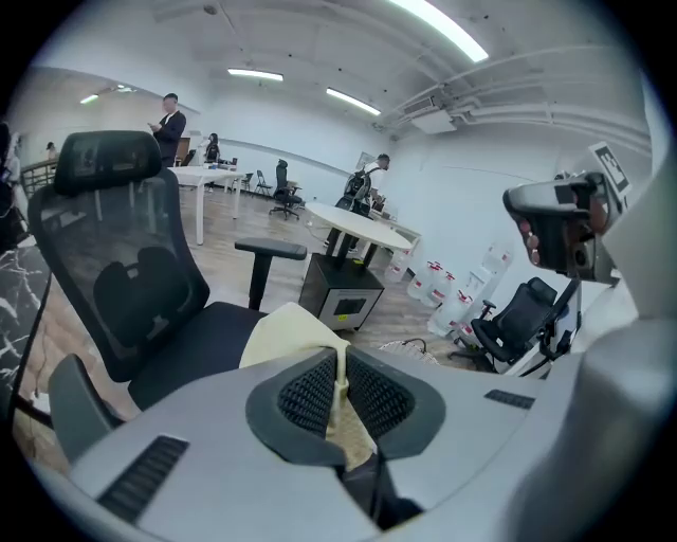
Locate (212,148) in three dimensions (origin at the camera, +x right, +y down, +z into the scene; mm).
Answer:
(-3481, -3284, 3102)

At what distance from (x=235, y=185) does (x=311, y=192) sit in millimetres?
2663

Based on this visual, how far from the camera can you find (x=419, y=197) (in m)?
3.419

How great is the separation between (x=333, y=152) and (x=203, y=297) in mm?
5832

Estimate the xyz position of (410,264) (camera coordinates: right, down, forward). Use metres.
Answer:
(1.614, -0.065, 3.339)

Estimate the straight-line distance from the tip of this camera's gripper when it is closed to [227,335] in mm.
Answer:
585

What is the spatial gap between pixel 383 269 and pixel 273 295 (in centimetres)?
214.4

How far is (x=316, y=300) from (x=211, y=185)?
5.618 meters

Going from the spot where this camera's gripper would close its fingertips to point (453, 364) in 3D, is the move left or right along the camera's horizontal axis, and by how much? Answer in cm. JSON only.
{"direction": "right", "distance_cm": 124.0}

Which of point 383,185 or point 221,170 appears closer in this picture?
point 221,170

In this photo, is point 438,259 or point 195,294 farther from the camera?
point 438,259

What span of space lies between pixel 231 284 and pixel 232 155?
17.688ft

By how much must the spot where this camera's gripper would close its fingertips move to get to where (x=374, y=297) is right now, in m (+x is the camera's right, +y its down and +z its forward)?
(0.276, 0.184, 1.080)

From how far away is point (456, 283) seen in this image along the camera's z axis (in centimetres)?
221.5

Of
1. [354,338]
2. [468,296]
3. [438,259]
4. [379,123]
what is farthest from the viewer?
[379,123]

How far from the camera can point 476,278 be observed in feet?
5.374

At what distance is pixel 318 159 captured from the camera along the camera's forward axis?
4805 millimetres

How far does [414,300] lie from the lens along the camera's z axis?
91.89 inches

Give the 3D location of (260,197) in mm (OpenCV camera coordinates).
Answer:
(-2592, -2347, 4817)

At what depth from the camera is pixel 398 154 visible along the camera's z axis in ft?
15.039

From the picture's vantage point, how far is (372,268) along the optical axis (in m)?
2.879

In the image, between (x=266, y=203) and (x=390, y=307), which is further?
(x=266, y=203)

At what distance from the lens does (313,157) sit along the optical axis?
15.534 feet

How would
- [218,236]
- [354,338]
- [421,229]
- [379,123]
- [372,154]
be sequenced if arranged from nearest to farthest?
[354,338] < [218,236] < [421,229] < [379,123] < [372,154]

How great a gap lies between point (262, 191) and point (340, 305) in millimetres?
5547

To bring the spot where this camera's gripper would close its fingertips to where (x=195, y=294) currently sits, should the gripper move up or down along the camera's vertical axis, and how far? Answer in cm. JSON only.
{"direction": "down", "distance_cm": 6.4}

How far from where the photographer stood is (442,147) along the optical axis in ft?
9.138
